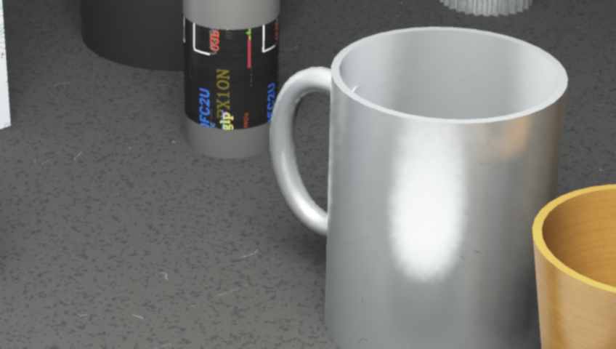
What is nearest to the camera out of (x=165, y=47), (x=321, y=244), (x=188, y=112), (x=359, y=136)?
(x=359, y=136)

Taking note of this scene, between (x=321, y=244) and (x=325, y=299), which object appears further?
(x=321, y=244)

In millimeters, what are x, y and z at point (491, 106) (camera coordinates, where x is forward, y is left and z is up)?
(677, -72, 27)

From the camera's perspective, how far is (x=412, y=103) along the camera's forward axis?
682mm

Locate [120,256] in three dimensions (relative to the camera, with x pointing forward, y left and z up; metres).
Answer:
(0.722, 0.078, -0.034)

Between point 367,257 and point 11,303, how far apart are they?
0.499ft

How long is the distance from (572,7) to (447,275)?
0.393 metres

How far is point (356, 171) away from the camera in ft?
2.038

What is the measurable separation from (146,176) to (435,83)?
0.168 metres

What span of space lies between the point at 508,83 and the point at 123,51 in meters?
0.286

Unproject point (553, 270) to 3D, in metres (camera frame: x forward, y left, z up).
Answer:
(0.559, -0.080, -0.031)

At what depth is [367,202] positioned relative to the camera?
622 mm

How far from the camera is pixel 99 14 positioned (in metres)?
0.895

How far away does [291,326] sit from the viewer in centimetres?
67.6

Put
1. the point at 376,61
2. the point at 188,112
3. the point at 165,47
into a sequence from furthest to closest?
the point at 165,47
the point at 188,112
the point at 376,61

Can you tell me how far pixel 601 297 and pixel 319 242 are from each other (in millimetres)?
208

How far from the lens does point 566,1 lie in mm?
988

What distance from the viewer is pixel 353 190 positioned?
0.626 meters

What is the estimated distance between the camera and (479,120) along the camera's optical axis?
0.597 metres

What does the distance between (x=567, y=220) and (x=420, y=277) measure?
0.059 meters

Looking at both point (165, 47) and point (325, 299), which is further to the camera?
point (165, 47)

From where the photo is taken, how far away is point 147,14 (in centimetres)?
87.8

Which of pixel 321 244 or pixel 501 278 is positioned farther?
pixel 321 244
